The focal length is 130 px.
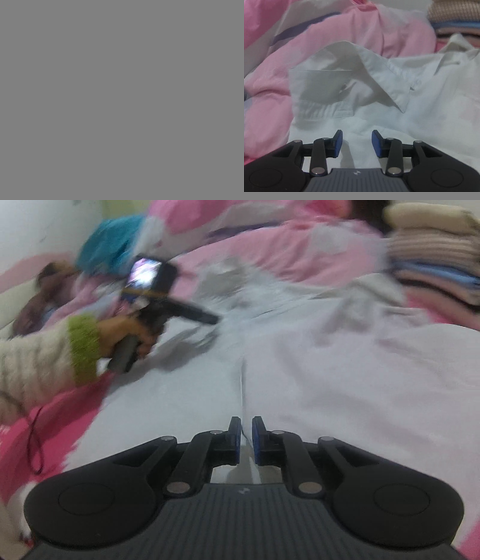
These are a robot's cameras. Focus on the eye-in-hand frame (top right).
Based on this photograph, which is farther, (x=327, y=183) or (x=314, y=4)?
(x=314, y=4)

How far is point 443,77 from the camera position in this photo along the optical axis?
23.0 centimetres

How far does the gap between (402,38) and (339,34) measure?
17.5 centimetres

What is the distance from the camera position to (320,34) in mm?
308

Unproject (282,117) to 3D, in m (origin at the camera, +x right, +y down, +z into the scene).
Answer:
(-0.168, 0.044, 0.234)

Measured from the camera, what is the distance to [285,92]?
0.882 ft

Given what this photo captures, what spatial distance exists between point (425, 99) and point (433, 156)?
6.45 inches

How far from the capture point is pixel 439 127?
0.168 meters

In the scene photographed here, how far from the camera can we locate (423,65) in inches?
10.86

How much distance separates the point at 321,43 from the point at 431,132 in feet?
1.015

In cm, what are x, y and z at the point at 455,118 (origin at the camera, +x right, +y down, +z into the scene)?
(14.8, 3.4, 16.3)

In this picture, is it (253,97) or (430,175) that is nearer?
(430,175)

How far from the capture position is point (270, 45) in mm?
284

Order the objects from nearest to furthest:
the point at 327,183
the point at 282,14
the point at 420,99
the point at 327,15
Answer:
the point at 327,183 → the point at 420,99 → the point at 282,14 → the point at 327,15

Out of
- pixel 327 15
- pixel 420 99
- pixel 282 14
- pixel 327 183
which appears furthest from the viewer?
pixel 327 15

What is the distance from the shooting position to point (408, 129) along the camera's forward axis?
18.5 centimetres

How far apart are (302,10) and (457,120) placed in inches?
17.52

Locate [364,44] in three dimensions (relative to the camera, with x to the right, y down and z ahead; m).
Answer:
(0.007, -0.125, 0.296)

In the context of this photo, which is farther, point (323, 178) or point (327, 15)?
point (327, 15)

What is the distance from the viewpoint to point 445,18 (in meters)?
0.323

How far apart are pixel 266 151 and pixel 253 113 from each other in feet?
0.370

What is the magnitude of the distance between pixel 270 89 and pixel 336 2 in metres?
0.324

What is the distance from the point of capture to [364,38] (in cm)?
30.2
